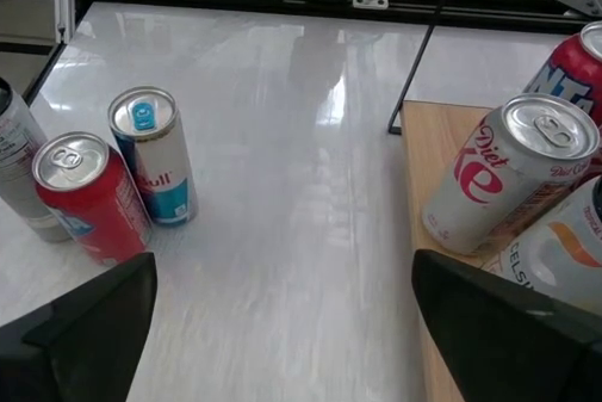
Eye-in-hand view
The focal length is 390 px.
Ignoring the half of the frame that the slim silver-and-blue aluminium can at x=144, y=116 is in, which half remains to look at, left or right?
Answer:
right
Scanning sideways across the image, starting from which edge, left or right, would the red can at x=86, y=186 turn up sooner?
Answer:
left
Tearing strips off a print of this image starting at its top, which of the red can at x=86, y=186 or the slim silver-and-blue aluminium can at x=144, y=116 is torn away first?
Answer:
the slim silver-and-blue aluminium can
